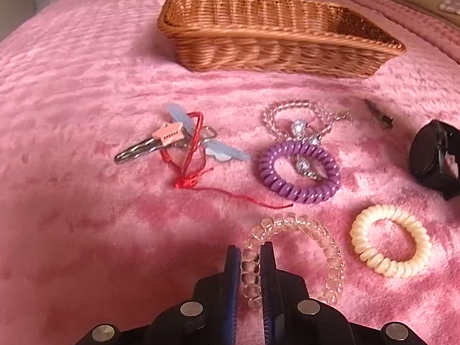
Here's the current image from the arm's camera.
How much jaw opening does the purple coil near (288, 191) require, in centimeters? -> 5.6 cm
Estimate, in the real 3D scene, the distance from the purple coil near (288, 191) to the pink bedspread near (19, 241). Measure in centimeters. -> 17.6 cm
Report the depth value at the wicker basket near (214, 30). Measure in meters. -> 0.233 m
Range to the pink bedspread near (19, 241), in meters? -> 0.130 m
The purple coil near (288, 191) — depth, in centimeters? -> 17.5 cm
